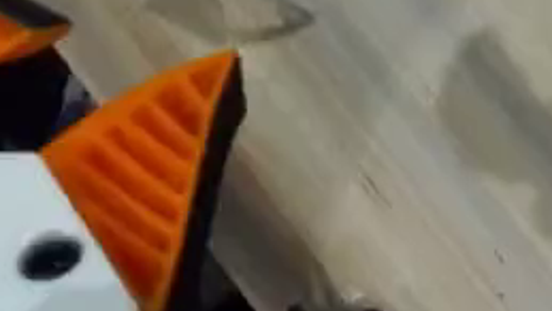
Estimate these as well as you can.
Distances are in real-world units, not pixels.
What's the distance between point [356, 135] and point [371, 194]?
distance from point [356, 135] to point [371, 194] is roughly 3.4 centimeters
Camera-to-point [101, 173] range?
Seen from the camera, point [101, 173] lies at a depth of 15.3 centimeters.
How far is point [199, 9] located from point [231, 271]?
Straight-line distance, point [199, 9] to point [231, 271]: 15.7 centimeters.
